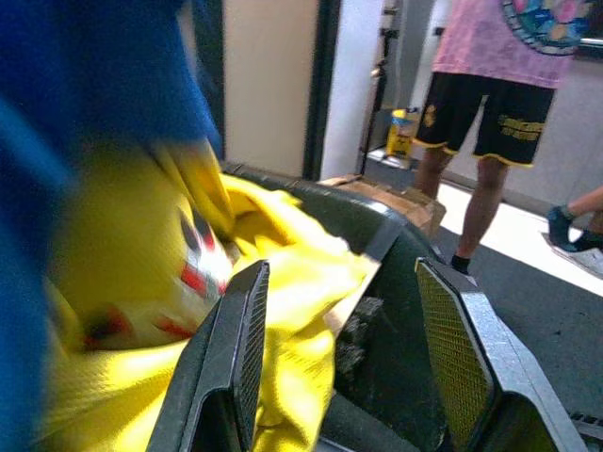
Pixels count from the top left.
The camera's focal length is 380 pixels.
Operator: Given 80 cm, is the dark plastic basket at 385,235 nearer the camera than that?
[A] No
[B] Yes
Robot: B
Operator: Given 200 cm, is the spot at 511,147 nearer the camera than that?
[A] Yes
[B] No
Robot: A
Operator: Given 200 cm, is the spot at 279,79 nearer the camera than that?
[A] Yes
[B] No
Robot: A
Operator: Given 4 cm, is the spot at 210,379 nearer the camera than that?
[A] No
[B] Yes
Robot: A
Operator: Given 30 cm, is the spot at 276,380 nearer the camera than that?
[A] Yes
[B] No
Robot: A
Operator: Given 10 cm, is the spot at 296,283 nearer the camera than that?
[A] Yes
[B] No
Robot: B
